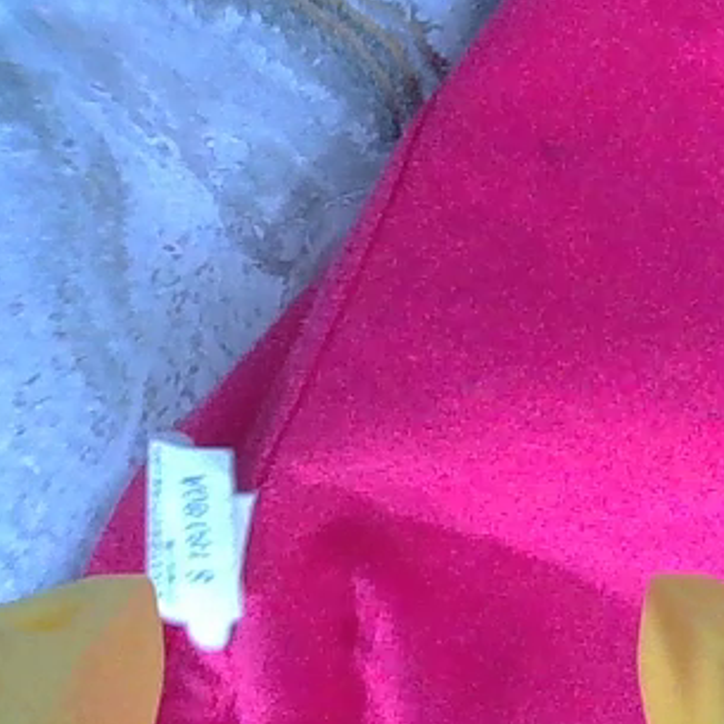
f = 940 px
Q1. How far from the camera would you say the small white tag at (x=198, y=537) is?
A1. 128 mm.

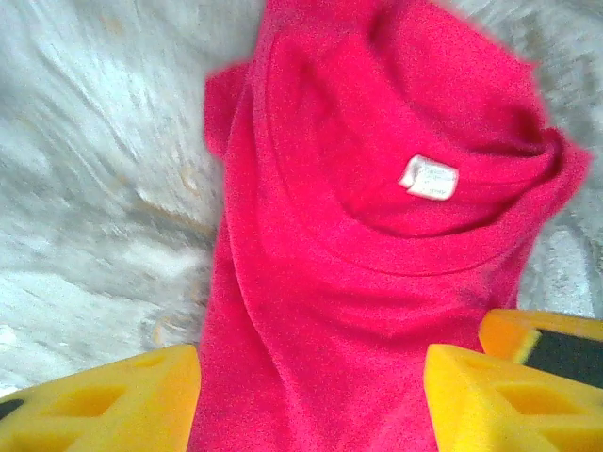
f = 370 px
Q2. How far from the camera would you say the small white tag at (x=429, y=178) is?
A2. 194 mm.

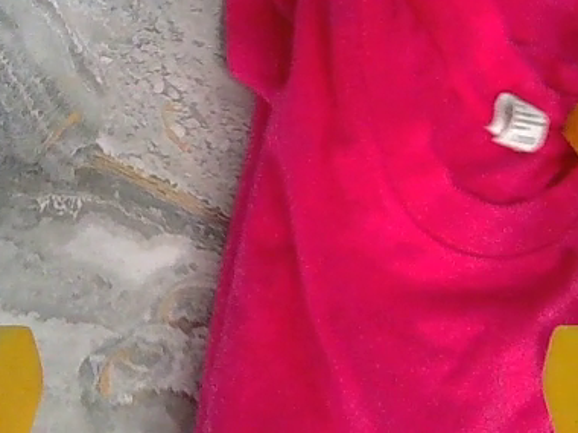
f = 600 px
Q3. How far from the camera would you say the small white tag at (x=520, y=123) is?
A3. 229 mm.

